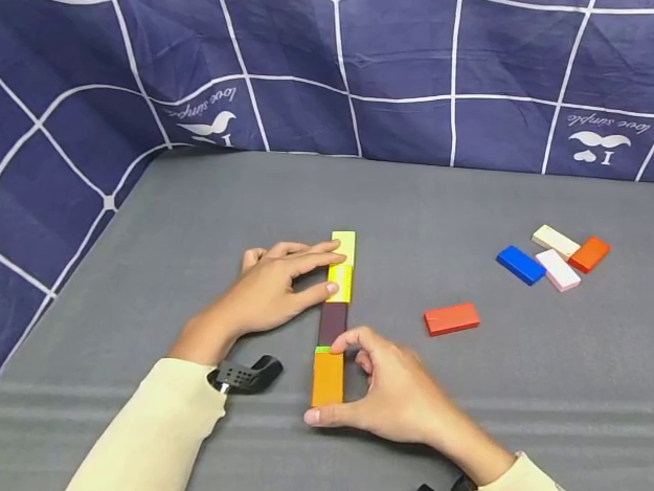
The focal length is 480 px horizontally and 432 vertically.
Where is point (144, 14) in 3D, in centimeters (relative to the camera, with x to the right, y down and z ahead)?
(-19.7, -28.4, 56.3)

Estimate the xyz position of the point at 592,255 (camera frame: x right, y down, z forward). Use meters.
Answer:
(0.350, 0.016, 0.589)

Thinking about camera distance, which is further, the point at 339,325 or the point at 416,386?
the point at 339,325

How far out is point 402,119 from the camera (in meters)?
0.69

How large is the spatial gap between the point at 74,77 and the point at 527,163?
0.62 m

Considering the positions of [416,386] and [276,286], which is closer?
[416,386]

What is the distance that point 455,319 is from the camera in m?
0.55

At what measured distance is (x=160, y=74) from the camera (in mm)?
618

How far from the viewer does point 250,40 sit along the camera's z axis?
0.66 metres

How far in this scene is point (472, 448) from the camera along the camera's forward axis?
1.264ft

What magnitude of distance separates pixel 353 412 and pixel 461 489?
0.11 meters

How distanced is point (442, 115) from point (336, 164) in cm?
19.0

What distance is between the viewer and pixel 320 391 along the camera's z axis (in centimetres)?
47.7

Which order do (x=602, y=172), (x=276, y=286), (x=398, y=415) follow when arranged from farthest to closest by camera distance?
(x=602, y=172) > (x=276, y=286) > (x=398, y=415)

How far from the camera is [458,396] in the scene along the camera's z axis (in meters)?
0.50

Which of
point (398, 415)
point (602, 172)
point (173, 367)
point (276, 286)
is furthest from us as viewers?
point (602, 172)

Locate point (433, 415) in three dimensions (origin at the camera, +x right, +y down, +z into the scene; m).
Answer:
(0.090, 0.158, 0.405)

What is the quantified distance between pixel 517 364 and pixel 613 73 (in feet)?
1.40

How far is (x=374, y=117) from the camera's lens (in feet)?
2.28

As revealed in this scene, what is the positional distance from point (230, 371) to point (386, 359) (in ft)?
0.52

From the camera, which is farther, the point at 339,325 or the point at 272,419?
the point at 339,325

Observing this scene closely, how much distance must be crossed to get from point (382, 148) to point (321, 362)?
1.290ft

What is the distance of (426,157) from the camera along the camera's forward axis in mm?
739
